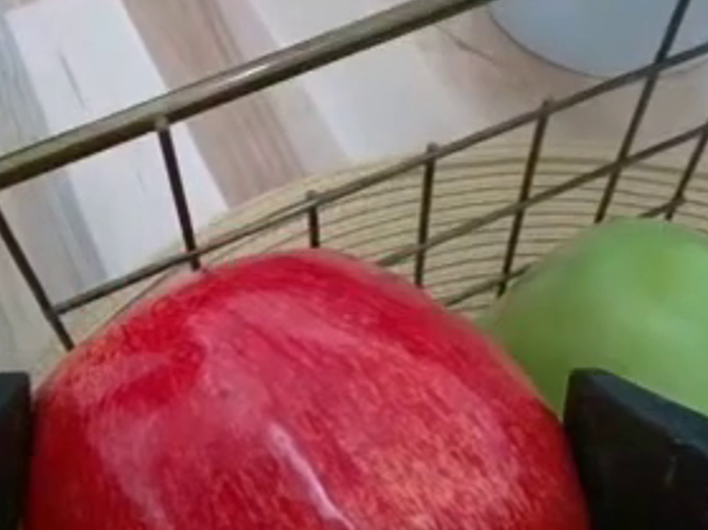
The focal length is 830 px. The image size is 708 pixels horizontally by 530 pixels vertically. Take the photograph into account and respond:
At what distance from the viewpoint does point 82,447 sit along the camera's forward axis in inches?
3.51

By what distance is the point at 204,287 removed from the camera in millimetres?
103

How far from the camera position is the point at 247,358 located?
0.09m

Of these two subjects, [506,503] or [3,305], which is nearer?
[506,503]

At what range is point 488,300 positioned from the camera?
25.6cm

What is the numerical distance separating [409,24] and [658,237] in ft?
0.23

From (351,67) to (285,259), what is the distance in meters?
0.20

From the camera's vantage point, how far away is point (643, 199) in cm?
27.9

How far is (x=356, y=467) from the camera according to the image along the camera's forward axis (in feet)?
0.28

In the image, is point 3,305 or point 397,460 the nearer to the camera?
point 397,460

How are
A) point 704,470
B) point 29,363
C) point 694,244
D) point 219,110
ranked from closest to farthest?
point 704,470 → point 694,244 → point 29,363 → point 219,110

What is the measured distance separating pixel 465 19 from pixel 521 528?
0.25 meters

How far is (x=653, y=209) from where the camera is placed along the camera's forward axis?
27.7 centimetres

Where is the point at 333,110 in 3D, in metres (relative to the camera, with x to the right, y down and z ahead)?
(-0.008, -0.054, 0.289)

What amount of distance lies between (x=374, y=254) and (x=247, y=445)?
17.8 cm

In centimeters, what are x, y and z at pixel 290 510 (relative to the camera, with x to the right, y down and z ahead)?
(-0.7, 2.5, 8.3)

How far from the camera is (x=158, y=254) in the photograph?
0.842 feet

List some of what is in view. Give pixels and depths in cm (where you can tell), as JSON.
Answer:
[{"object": "green pear", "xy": [645, 325]}, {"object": "glossy red apple", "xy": [305, 493], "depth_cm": 8.4}]
